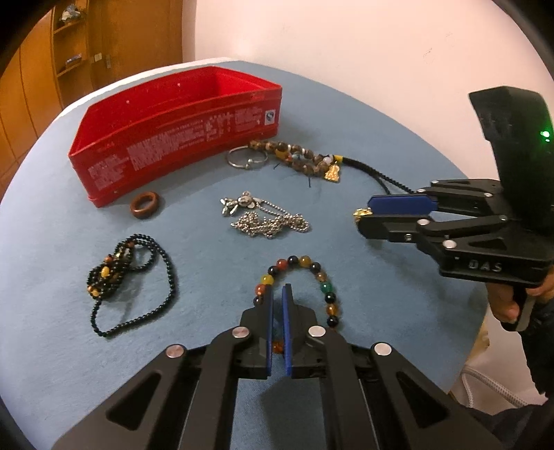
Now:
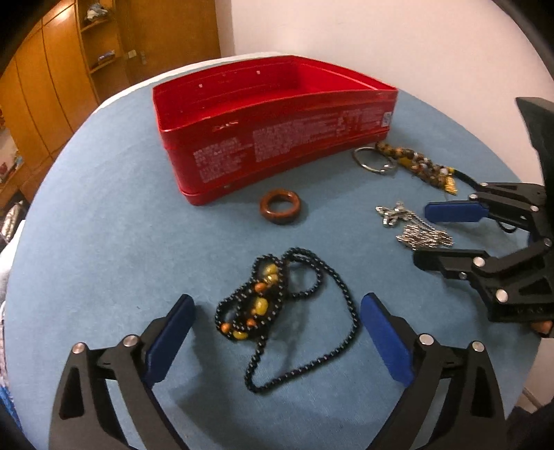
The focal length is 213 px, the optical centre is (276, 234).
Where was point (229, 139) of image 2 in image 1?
[110, 156]
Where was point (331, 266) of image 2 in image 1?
[163, 247]
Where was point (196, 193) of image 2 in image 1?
[95, 198]
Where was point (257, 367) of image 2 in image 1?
[107, 319]
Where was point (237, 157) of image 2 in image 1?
[119, 168]
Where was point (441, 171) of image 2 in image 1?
[324, 160]
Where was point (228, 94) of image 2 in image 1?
[152, 107]
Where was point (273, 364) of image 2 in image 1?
[114, 318]
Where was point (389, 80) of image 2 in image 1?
[328, 80]
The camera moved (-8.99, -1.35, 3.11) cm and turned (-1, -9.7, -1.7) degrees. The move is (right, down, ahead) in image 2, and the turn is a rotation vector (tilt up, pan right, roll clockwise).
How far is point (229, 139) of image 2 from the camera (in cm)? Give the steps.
In image 1: (110, 156)
Lens distortion: too large to triangulate
Depth ~ 12.8 cm
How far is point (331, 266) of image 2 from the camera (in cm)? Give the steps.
In image 1: (163, 247)
Lens distortion: too large to triangulate
Depth ~ 12.4 cm
